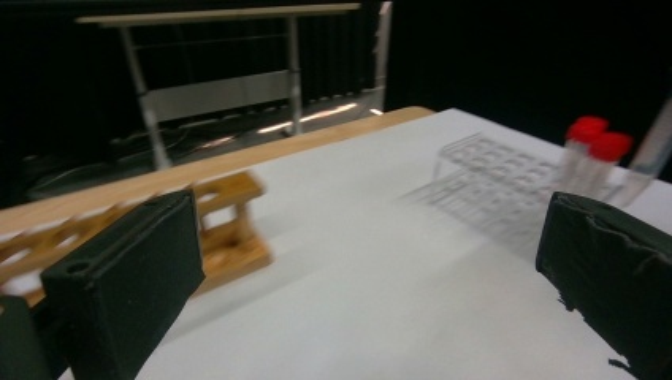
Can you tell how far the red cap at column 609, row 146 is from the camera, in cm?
25.7 cm
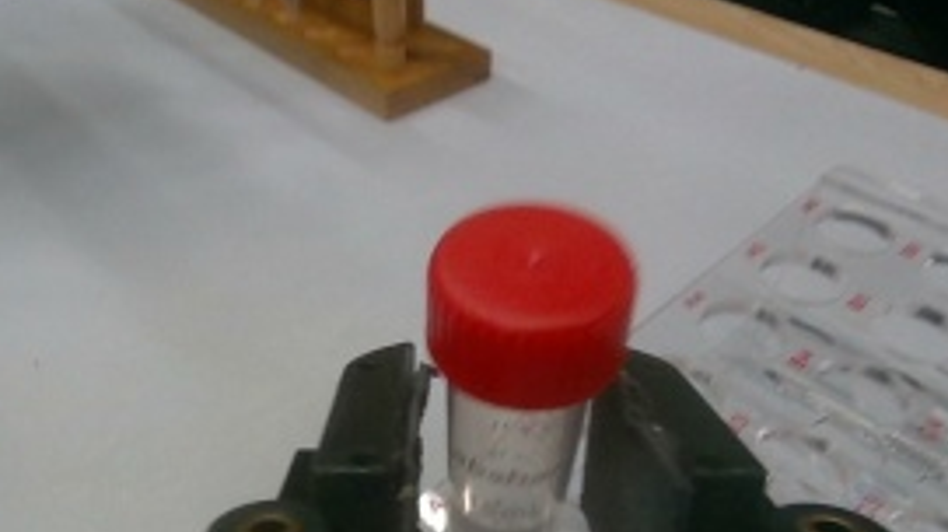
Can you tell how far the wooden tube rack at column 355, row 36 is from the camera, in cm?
38.6 cm
